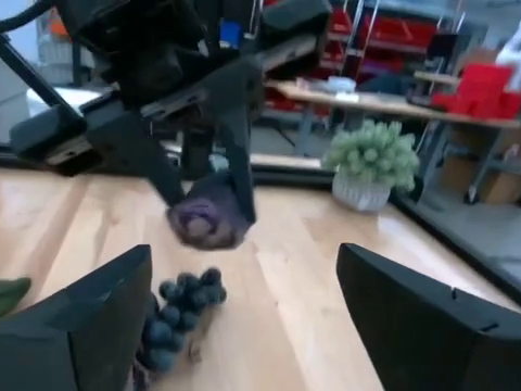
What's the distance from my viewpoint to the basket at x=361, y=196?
563 millimeters
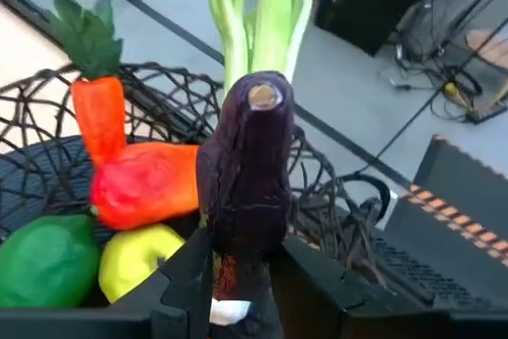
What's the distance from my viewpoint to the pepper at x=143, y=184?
219 millimeters
